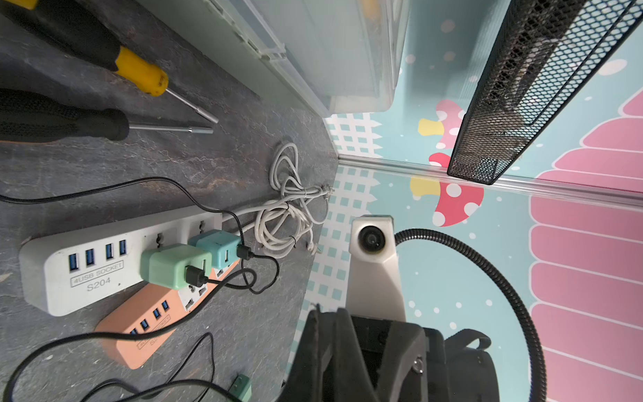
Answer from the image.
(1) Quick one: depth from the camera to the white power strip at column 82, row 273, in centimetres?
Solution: 18.0
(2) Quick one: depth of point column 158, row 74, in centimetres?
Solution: 20.9
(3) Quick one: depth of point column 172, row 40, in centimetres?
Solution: 23.9
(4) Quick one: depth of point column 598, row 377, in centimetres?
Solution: 54.9
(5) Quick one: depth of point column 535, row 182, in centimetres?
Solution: 69.9
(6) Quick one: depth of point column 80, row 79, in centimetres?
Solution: 18.2
